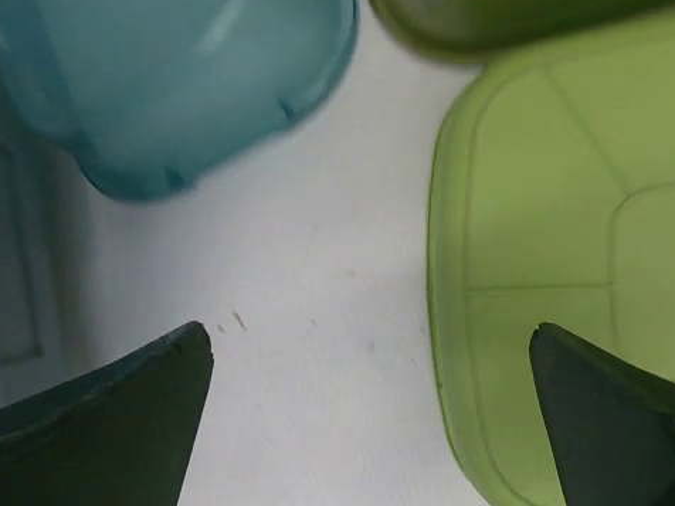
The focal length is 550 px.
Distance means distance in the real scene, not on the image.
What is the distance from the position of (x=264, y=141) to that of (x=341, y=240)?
89 mm

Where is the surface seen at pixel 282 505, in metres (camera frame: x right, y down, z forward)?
(-0.037, 0.172, 0.372)

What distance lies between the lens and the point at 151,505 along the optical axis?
11.2cm

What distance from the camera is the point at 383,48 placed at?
359 millimetres

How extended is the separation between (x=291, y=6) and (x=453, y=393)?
23.8cm

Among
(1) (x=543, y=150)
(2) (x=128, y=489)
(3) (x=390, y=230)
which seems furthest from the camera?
(3) (x=390, y=230)

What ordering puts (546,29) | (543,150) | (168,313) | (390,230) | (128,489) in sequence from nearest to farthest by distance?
(128,489), (543,150), (546,29), (390,230), (168,313)

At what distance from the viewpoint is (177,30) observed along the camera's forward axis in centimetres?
32.2

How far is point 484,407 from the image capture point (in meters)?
0.250

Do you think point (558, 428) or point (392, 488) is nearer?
point (558, 428)

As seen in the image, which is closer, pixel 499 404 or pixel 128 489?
pixel 128 489

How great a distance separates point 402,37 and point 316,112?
73mm

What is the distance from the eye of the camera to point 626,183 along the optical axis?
232 millimetres

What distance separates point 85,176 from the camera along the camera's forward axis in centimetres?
43.3

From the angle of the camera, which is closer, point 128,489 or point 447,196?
point 128,489

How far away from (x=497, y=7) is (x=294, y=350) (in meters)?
0.240

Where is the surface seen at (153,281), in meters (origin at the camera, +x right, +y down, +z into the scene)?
(-0.135, 0.021, 0.419)

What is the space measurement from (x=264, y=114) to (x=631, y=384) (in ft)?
1.039

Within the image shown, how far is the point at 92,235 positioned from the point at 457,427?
324 millimetres

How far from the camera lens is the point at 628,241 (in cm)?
23.0

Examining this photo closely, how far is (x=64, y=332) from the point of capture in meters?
0.449

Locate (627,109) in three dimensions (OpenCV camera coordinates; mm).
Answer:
(126, -63, 233)

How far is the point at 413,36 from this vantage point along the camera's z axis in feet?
1.125
